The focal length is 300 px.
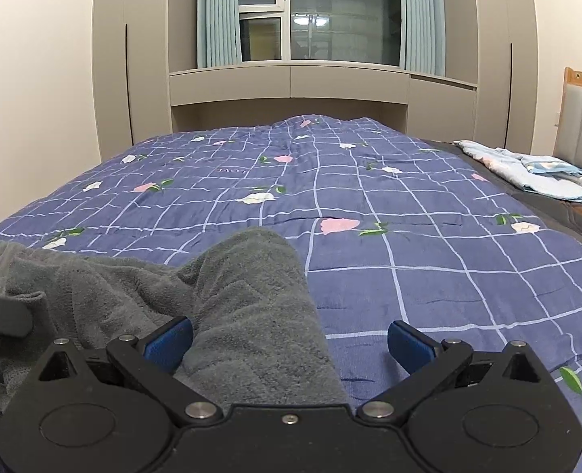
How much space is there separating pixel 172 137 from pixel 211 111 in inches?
32.56

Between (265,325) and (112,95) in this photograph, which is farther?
(112,95)

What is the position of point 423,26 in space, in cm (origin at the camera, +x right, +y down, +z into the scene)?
(95.4, -153.3, 162.9)

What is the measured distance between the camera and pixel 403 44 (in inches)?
67.65

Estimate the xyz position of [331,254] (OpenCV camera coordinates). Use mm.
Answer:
(34, 15, 250)

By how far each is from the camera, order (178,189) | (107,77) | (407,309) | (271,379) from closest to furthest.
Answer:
1. (271,379)
2. (407,309)
3. (178,189)
4. (107,77)

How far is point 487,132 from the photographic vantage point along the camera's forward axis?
1.547 m

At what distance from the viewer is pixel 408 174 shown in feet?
1.629

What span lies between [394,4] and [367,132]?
1.964 metres

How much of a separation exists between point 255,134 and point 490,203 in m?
0.783

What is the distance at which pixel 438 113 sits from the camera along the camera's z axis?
5.015 feet

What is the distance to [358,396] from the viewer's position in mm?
129

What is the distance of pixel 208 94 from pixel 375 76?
0.940 meters

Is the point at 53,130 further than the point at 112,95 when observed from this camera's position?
No

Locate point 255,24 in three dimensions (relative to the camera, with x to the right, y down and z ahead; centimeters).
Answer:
(-26.6, -160.5, 185.5)

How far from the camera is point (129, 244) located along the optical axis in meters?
0.304

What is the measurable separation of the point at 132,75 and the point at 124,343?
1.905 m

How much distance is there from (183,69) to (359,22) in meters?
1.434

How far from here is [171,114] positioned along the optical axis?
1.572 meters

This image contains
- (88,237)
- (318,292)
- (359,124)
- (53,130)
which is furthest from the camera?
(53,130)

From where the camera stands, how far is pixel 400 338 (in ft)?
0.380

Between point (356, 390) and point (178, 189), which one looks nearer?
point (356, 390)

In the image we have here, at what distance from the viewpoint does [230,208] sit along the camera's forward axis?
1.255ft
